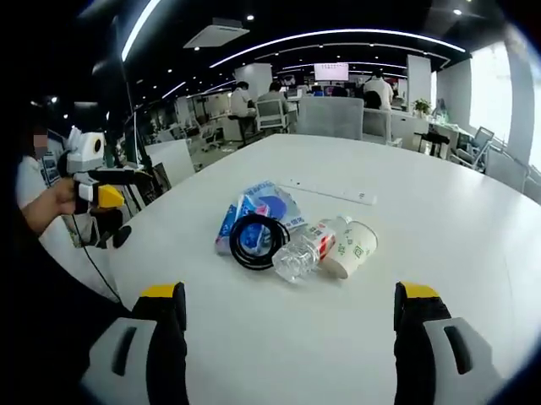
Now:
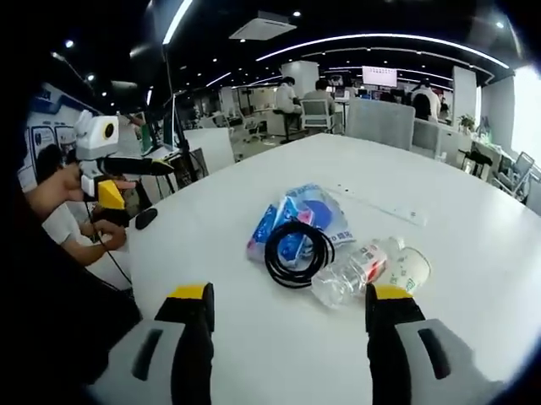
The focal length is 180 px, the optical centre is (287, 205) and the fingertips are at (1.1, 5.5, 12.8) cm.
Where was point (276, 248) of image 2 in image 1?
[239, 239]
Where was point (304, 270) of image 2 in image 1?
[266, 254]
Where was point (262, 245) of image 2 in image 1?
[226, 239]
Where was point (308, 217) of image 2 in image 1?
[265, 210]
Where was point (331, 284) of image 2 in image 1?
[289, 261]
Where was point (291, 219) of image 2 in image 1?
[248, 213]
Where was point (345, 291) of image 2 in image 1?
[301, 266]
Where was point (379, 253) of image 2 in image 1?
[328, 230]
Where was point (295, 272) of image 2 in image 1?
[258, 257]
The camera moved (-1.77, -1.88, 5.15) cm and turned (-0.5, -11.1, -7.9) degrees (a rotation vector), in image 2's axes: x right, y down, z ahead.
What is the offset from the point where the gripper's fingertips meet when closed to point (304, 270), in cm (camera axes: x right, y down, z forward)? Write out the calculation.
Same point in image 1: (266, 254)
Lens distortion: too large to triangulate
Depth ≈ 27.6 cm
Right of the camera ≈ 2.9 cm
Down from the camera ≈ 10.6 cm
Offset = (right, down, depth) − fingertips = (2.9, 10.6, 27.6) − (1.1, 5.5, 12.8) = (1.8, 5.1, 14.8) cm
If I closed now, would that point be between the fingertips? no
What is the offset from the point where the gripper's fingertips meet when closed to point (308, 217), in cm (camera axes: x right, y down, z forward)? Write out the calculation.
Same point in image 1: (265, 210)
Lens distortion: small
Without the rotation = (265, 210) rotated by (0.5, 11.1, 7.9) degrees = (300, 208)
Parallax in y = 208 − 217 = -9 px, too small to triangulate
Depth ≈ 36.8 cm
Right of the camera ≈ 4.5 cm
Down from the camera ≈ 2.5 cm
Offset = (right, down, depth) − fingertips = (4.5, 2.5, 36.8) − (1.1, 5.5, 12.8) = (3.4, -3.0, 24.0) cm
If I closed now, would that point be between the fingertips? no
